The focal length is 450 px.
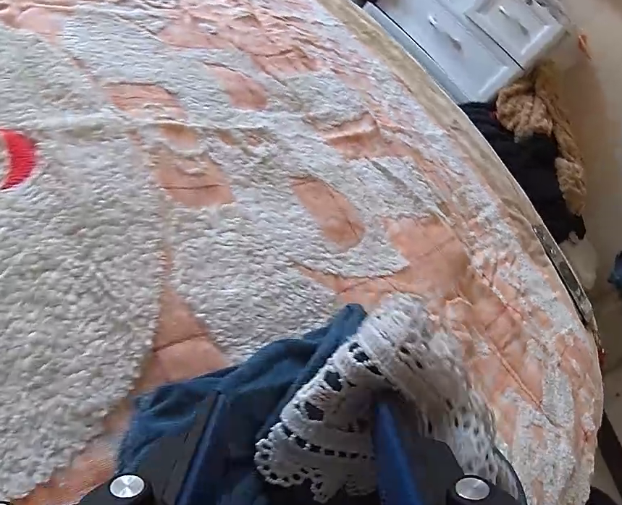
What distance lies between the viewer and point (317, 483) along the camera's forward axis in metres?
0.114

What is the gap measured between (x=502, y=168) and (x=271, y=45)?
371 millimetres

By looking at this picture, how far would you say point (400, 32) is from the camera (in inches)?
52.95

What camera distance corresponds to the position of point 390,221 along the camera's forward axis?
12.59 inches

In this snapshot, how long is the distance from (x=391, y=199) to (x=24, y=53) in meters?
0.279

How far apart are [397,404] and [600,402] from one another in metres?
0.432

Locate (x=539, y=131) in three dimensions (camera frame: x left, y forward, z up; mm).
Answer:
(-634, 1102, 351)

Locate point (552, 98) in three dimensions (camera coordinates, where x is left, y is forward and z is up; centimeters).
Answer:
(-73.3, 116.5, 48.7)

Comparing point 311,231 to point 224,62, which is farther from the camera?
point 224,62

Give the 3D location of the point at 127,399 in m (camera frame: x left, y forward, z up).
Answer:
(0.064, 0.140, -0.050)

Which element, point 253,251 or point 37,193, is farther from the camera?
point 253,251

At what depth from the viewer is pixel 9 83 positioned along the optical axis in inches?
7.43

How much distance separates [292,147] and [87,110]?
0.142 meters

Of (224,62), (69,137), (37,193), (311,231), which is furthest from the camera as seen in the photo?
(224,62)

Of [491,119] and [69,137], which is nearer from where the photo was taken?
[69,137]

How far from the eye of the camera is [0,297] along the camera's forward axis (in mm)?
131

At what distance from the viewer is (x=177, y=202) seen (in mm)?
210

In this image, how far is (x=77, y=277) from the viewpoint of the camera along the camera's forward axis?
0.510ft

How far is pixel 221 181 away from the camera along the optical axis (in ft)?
0.784

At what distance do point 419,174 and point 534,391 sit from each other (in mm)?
208

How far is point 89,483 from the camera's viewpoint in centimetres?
11.5

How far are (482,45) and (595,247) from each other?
0.782 metres

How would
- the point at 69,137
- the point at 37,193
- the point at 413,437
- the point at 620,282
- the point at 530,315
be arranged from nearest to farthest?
1. the point at 413,437
2. the point at 37,193
3. the point at 69,137
4. the point at 530,315
5. the point at 620,282
